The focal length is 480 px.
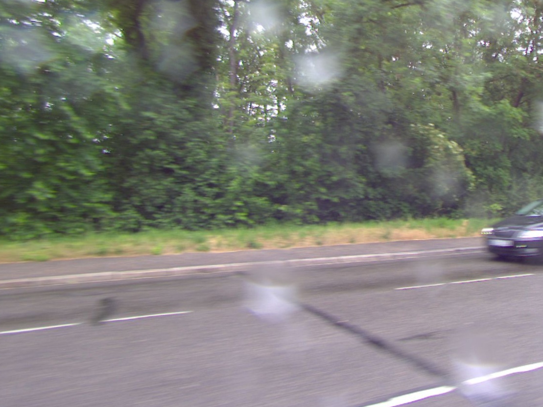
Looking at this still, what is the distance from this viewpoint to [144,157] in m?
13.8

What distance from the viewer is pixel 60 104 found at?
466 inches

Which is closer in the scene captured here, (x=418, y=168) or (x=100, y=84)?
(x=100, y=84)

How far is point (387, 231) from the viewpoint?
12.7m

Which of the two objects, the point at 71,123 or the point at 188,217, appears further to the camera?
the point at 188,217

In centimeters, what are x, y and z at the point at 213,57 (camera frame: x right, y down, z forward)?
(-163, -408, 1429)

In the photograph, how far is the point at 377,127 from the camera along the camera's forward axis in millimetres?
16674

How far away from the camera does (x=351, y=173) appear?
50.4 feet

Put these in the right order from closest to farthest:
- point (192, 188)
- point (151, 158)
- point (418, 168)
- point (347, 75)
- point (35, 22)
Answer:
point (35, 22), point (347, 75), point (151, 158), point (192, 188), point (418, 168)

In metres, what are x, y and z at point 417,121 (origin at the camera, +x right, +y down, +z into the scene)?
(5.16, -2.77, 16.35)

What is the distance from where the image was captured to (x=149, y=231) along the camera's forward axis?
36.4ft

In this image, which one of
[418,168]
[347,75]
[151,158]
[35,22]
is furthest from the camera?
[418,168]

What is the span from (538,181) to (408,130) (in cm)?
689

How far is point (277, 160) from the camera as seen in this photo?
14.8 meters

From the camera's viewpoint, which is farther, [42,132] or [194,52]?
[194,52]

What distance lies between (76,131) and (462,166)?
12454mm

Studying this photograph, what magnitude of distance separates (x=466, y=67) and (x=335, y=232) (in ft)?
18.6

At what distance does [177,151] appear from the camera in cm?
1410

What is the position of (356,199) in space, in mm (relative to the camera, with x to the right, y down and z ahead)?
(2844, -128, 15856)

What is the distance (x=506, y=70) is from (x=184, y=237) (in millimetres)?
14645

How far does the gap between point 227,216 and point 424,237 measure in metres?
5.70

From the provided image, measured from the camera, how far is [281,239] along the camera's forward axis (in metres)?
11.1

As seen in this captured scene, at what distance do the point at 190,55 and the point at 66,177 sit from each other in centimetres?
446
